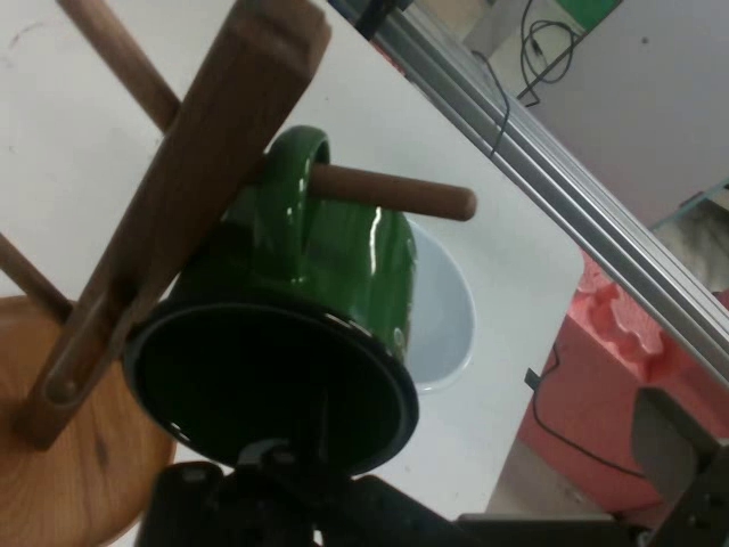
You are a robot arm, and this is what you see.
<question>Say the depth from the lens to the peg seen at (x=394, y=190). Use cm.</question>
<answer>Estimated at 18.5 centimetres.</answer>
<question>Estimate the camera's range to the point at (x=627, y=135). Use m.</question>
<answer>The point at (x=627, y=135) sits about 1.031 metres away.</answer>
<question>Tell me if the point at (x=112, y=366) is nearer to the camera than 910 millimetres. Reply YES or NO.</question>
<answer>YES.</answer>
